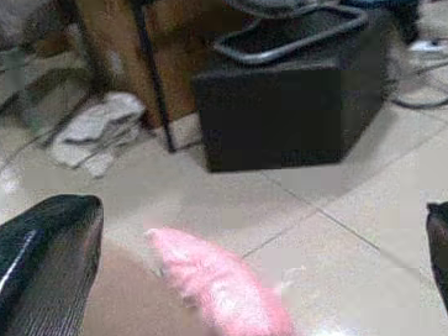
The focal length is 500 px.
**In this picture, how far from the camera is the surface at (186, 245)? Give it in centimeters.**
72.9

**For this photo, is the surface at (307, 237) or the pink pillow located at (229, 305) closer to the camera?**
pink pillow located at (229, 305)

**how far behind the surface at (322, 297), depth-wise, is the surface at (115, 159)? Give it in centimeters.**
47.8

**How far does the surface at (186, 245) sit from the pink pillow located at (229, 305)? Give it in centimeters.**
13.7

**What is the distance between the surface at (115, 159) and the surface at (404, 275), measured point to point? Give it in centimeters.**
86.0

